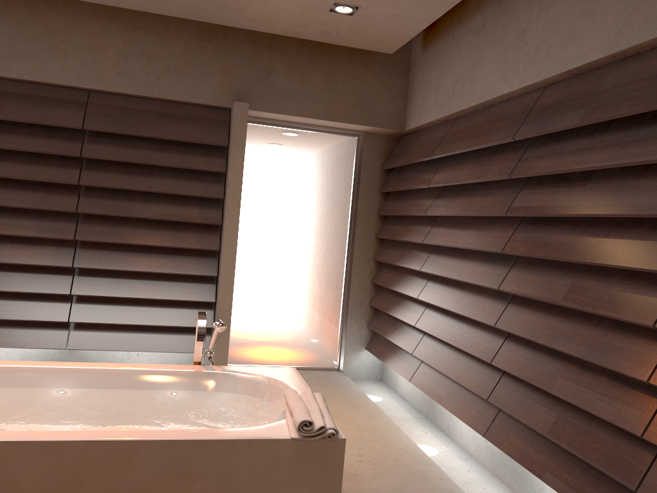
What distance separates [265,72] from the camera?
13.8 feet

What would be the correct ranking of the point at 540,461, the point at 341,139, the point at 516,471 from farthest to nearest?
the point at 341,139
the point at 516,471
the point at 540,461

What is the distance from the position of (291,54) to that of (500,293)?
2412mm

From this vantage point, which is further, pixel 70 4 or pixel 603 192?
pixel 70 4

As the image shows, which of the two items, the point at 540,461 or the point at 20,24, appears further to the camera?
the point at 20,24

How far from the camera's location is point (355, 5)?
334cm

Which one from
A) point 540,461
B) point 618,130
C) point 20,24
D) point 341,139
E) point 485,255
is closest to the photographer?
point 618,130

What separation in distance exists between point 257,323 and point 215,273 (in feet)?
2.20

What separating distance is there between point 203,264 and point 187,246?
18 cm

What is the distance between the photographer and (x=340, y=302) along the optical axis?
476cm

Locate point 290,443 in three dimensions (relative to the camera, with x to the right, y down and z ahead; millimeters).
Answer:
(-122, 641, 1848)

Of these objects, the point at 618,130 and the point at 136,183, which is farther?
the point at 136,183

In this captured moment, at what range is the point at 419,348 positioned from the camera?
3.79 meters

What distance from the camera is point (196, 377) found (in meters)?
2.55

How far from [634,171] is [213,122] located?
2.89 meters

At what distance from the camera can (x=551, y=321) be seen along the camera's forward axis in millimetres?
2527

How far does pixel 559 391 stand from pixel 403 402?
79.6 inches

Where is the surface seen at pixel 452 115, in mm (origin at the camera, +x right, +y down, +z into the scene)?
(820, -867, 3758)

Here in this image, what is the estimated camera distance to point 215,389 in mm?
2549

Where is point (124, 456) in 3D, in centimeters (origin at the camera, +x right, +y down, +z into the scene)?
(-62, 64, 172)

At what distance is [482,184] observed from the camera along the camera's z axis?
3.31 m

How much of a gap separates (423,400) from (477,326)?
3.52 ft

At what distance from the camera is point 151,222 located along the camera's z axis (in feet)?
13.4
